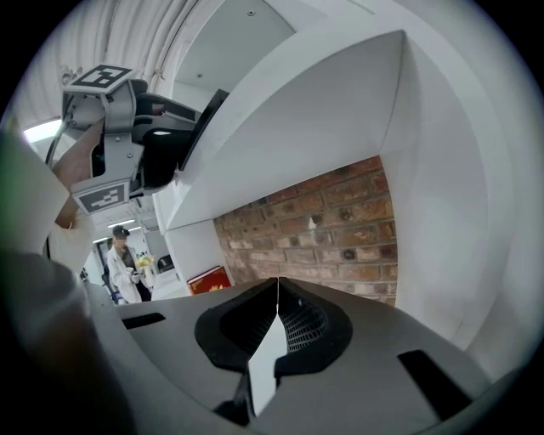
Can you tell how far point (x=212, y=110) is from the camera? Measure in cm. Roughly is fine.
7 centimetres

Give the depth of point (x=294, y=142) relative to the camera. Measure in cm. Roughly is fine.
10 centimetres

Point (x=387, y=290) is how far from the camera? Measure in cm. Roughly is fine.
27 centimetres

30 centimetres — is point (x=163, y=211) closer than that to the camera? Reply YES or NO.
NO

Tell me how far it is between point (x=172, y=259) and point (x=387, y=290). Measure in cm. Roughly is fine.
101 centimetres

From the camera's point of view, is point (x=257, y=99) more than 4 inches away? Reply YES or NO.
NO

